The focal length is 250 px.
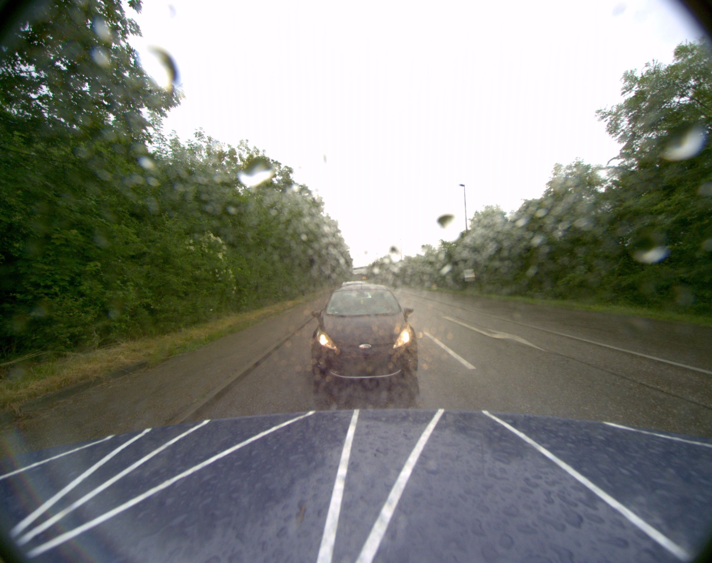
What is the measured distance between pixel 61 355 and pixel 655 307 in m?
17.7

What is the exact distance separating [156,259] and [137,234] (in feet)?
5.83

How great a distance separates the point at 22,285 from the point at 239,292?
23.1ft

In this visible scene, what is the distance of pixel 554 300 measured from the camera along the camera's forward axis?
15.0m

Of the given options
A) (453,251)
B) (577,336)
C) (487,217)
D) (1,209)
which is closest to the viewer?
(1,209)

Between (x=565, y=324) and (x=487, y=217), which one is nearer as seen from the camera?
(x=565, y=324)

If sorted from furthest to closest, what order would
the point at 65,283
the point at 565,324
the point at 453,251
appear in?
the point at 453,251 → the point at 565,324 → the point at 65,283

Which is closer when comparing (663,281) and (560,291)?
(663,281)

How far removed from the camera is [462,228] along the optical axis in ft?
97.8

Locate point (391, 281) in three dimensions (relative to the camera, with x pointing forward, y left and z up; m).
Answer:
(75.72, -10.37, 1.00)

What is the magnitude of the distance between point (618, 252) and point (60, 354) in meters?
18.4

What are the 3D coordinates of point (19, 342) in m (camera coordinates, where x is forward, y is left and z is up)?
(4.28, 5.78, -1.00)

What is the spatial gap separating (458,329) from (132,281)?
8860mm

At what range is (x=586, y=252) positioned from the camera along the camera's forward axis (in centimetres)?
1225

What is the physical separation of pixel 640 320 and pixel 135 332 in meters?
14.8

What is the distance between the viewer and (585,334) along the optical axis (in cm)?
669

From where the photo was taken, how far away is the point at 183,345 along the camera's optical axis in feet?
21.6

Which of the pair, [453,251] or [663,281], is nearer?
[663,281]

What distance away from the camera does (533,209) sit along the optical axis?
1859cm

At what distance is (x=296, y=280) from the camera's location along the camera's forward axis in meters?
20.0

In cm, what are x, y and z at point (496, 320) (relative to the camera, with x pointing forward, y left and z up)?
(916, -510, -134)

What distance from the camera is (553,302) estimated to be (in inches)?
527

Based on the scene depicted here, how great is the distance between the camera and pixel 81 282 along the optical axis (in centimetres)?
485
